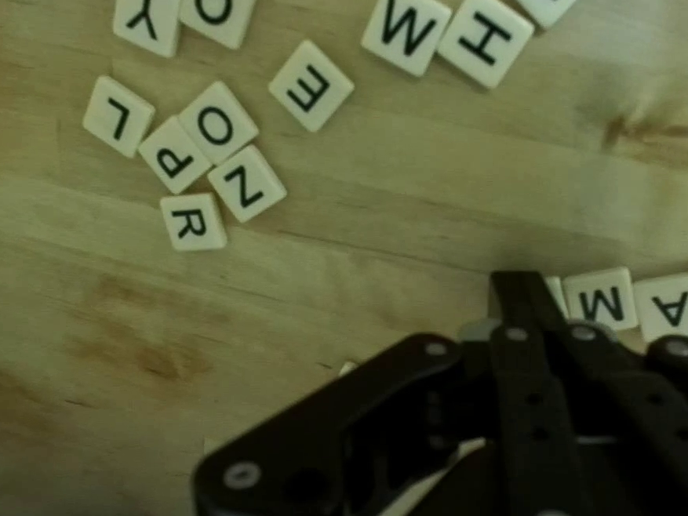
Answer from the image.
Q: From this vantage point, how far off is point 180,265 in centimeters? Digits only.
A: 21
Q: From this vantage point, how far off is the pale tabletop at 374,217 in centimeters? Digits only.
A: 18
Q: From this vantage point, how far off is point 51,20 in centimeters? Digits only.
A: 19
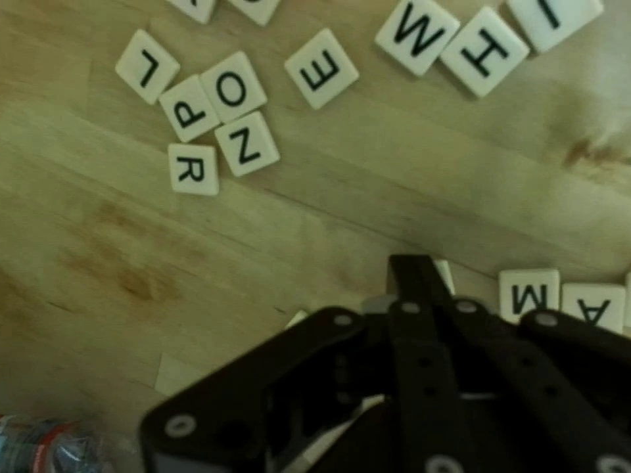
Q: From this vantage point, how far off is point 293,175 in centimeters? Digits only.
A: 18
Q: From this vantage point, how far off is point 139,241 in centimeters? Digits only.
A: 21
Q: From this vantage point, how far off is point 6,78 in centimeters? Digits only.
A: 20
